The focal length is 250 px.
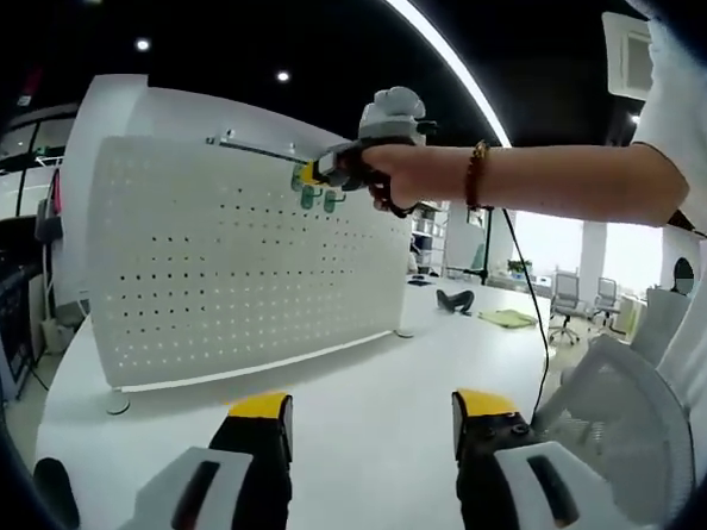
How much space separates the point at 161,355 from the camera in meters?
0.281

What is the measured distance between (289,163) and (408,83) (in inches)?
116.92

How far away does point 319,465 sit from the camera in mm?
214

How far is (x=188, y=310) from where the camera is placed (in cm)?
31.6

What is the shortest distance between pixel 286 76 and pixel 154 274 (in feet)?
8.553

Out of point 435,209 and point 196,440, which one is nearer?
point 196,440

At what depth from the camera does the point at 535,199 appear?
0.544 feet

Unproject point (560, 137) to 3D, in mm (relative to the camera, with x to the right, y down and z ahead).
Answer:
(3046, -1990, 2453)

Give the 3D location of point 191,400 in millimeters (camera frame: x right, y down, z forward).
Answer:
(-245, 195, 276)

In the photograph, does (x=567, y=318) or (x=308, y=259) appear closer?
(x=308, y=259)

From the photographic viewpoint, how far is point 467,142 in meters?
3.643

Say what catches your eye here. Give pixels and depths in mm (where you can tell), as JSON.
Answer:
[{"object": "thin metal rod", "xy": [267, 153]}, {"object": "white table", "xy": [374, 403], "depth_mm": 351}]

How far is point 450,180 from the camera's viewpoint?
7.95 inches

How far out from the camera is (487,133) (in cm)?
321.6

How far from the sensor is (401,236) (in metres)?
0.655

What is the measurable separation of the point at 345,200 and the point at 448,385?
0.415 meters

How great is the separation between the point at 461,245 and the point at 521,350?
4918 millimetres

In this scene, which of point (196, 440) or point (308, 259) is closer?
point (196, 440)
